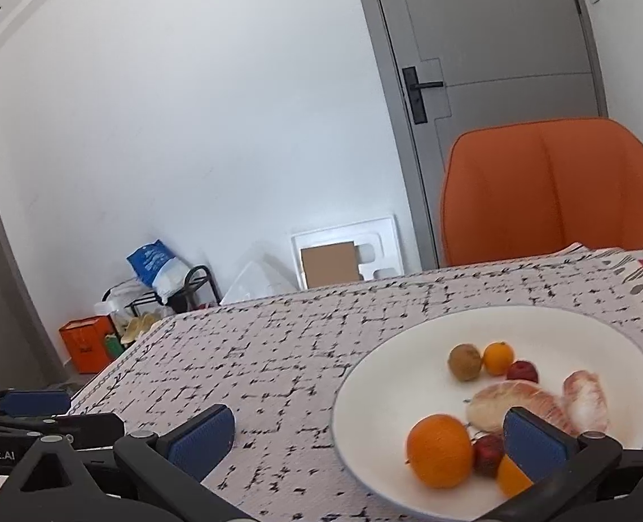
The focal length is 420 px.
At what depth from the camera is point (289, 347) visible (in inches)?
16.81

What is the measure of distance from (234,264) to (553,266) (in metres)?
1.722

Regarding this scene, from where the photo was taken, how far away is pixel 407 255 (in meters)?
1.777

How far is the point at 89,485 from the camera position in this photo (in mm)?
61

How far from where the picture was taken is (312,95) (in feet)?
5.454

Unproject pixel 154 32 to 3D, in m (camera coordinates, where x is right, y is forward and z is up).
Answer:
(-0.830, 1.716, 1.122)

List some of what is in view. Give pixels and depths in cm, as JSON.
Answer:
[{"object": "white plate", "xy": [388, 381], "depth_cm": 29.3}]

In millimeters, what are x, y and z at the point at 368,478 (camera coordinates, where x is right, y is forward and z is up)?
(23, 195, -111)

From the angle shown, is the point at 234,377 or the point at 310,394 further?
the point at 234,377

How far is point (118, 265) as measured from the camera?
2.203m

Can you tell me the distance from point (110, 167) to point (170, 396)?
78.52 inches

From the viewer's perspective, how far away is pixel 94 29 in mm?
1768

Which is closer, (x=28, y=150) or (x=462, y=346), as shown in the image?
(x=462, y=346)

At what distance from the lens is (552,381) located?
253mm

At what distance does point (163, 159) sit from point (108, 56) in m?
0.686

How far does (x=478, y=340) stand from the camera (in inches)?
12.14

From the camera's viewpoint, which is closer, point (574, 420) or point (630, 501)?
point (630, 501)

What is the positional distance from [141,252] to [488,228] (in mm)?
1719
